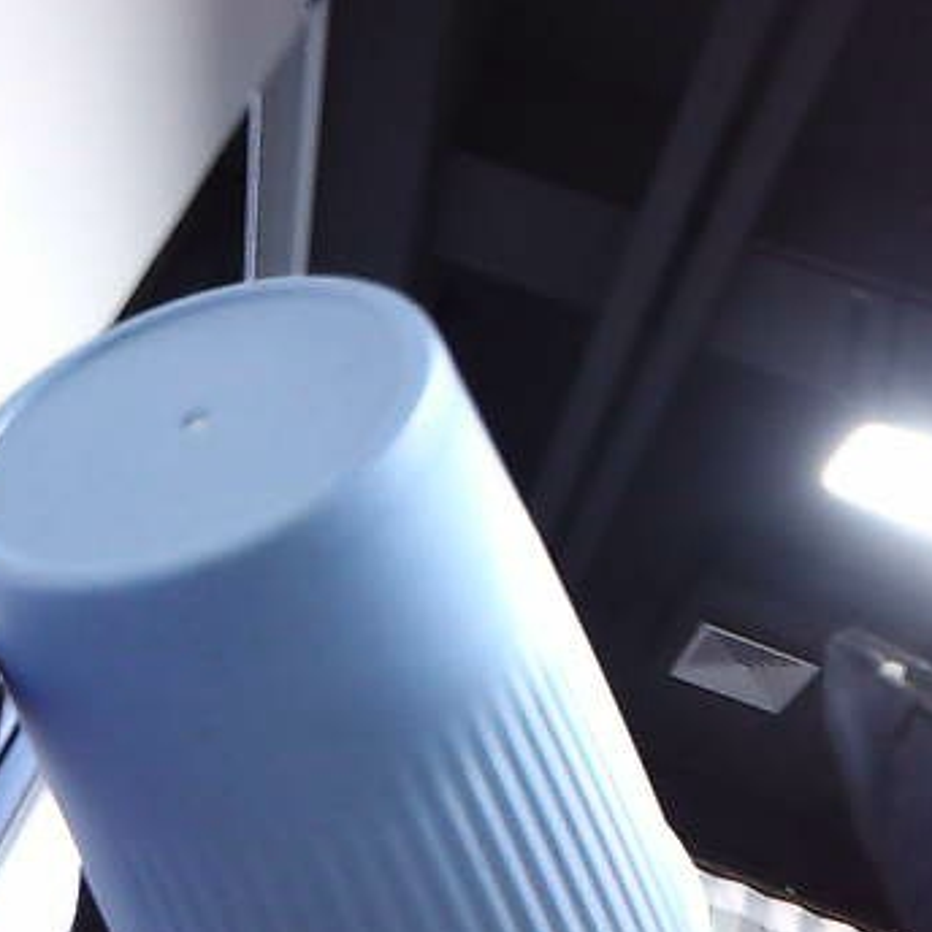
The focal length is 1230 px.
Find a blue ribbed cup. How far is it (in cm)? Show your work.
Position in the image: (380, 849)
Edge pixels: (79, 847), (575, 621)
Apparent span = √((575 - 79)² + (847 - 621)²) = 545 px
Real span ≈ 5.0 cm
Distance from the camera = focal length × real span / apparent span = 1230 × 5.0 / 545 = 11.3 cm
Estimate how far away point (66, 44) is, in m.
1.32
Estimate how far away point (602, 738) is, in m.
0.12
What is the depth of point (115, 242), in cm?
164.6
